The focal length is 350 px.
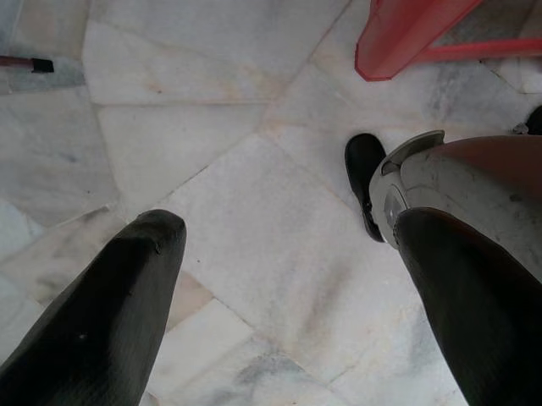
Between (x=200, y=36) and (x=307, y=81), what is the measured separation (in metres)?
0.204

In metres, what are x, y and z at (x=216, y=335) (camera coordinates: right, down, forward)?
(-0.119, 0.277, 0.704)

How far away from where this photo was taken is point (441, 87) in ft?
1.878

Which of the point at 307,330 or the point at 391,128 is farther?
the point at 307,330

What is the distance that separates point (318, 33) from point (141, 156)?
388 millimetres

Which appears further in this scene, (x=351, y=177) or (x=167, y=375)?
(x=167, y=375)

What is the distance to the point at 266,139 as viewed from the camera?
62.0 centimetres

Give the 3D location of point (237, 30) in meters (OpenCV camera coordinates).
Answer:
(-0.063, -0.295, 0.589)

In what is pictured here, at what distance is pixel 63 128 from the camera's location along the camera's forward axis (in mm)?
659

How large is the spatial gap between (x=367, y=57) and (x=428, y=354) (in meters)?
0.561

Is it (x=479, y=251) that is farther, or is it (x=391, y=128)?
(x=391, y=128)

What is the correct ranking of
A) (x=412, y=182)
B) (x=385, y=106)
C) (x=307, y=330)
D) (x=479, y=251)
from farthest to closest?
(x=307, y=330) > (x=385, y=106) > (x=412, y=182) > (x=479, y=251)

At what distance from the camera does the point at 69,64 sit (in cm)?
63.4

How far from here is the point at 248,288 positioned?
0.676 m

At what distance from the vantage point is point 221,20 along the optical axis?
0.589 m

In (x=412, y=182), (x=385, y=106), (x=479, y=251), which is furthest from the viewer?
(x=385, y=106)

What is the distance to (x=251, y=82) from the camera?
1.980 feet

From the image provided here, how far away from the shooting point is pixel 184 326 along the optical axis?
0.710 m

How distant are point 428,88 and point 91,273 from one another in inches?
24.52

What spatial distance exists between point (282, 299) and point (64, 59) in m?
0.611

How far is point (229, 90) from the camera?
2.003 feet

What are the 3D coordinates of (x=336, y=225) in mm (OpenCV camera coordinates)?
(115, 45, 632)

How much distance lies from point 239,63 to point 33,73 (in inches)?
15.58
